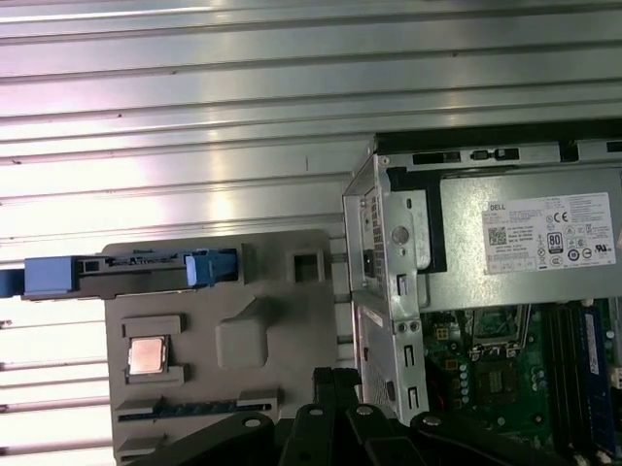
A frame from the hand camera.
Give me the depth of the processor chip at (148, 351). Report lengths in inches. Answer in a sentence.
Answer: The distance between the lens and the processor chip at (148, 351) is 14 in.
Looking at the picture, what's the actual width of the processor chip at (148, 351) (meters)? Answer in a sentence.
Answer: The width of the processor chip at (148, 351) is 0.03 m.
